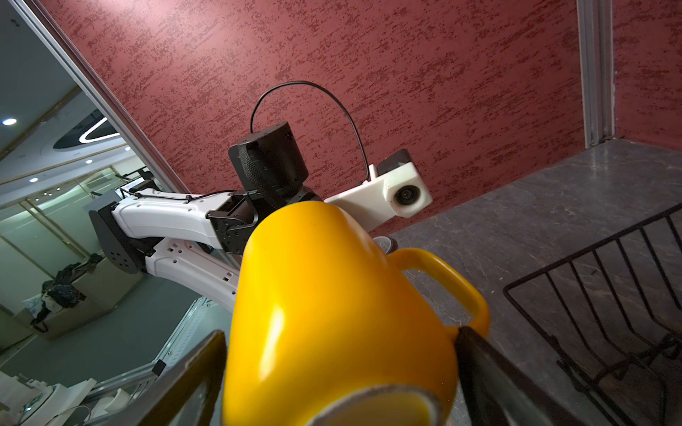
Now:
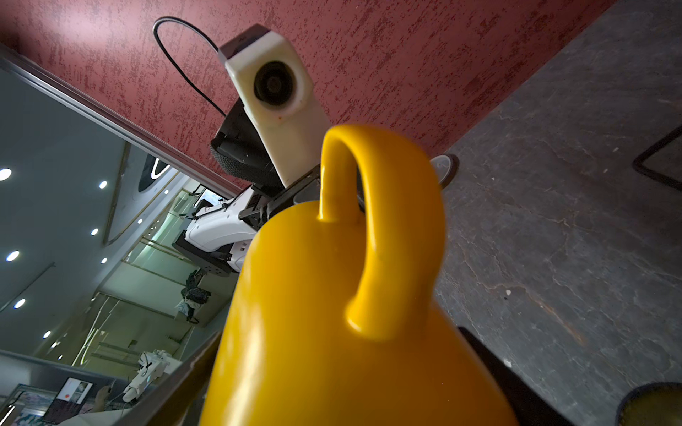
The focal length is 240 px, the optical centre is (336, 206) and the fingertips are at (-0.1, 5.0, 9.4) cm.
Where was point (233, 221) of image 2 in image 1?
[195, 217]
